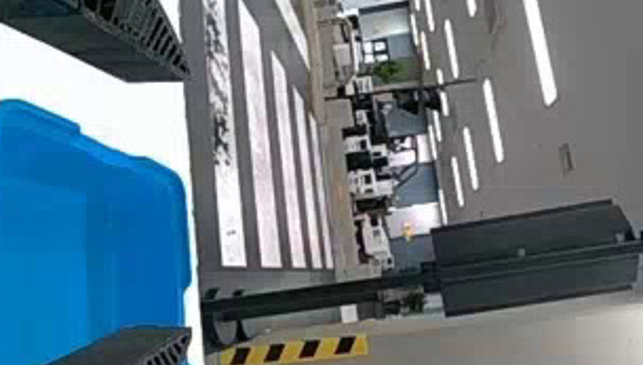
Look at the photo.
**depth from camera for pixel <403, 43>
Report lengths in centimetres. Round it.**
Around 728 centimetres

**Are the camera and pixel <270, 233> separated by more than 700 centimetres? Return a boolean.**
False

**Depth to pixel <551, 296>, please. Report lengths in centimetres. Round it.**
Around 165 centimetres

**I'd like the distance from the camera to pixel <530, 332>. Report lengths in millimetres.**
Around 2177 millimetres

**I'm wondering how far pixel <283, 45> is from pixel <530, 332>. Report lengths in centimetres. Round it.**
Around 418 centimetres

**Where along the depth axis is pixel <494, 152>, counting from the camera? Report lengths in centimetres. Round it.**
Around 659 centimetres

